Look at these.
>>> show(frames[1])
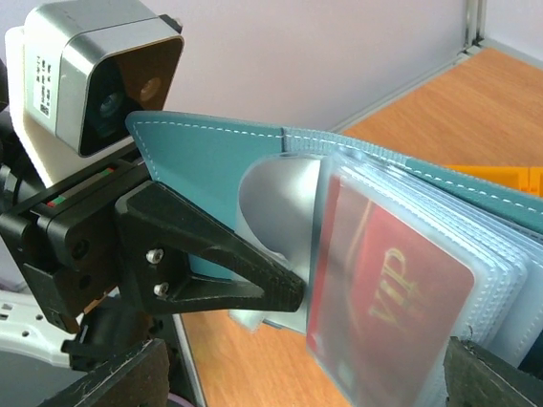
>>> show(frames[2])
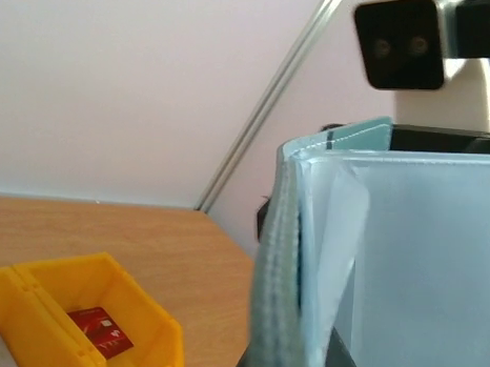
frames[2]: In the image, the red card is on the left.
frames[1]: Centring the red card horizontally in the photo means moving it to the left.
